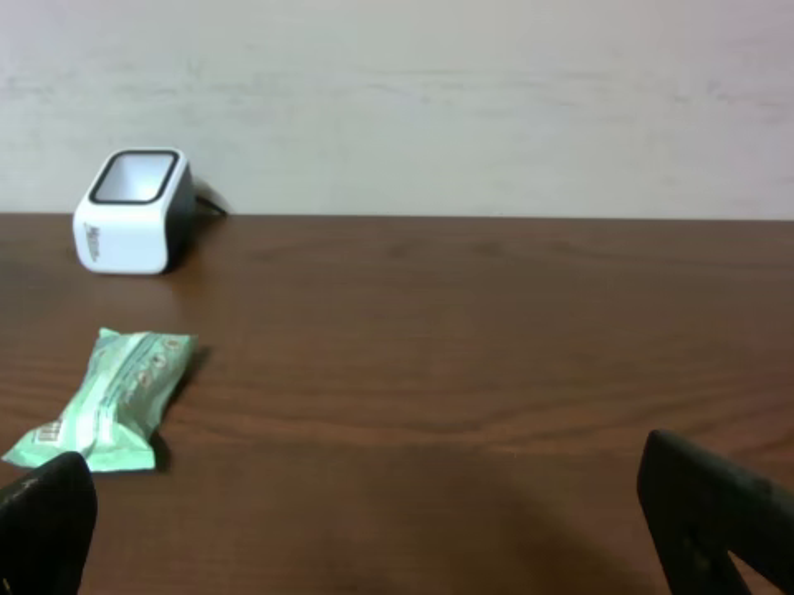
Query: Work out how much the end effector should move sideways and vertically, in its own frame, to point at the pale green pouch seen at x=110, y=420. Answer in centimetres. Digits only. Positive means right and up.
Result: -13.0, -10.8
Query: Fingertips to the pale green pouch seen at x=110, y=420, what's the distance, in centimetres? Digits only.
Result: 23.1
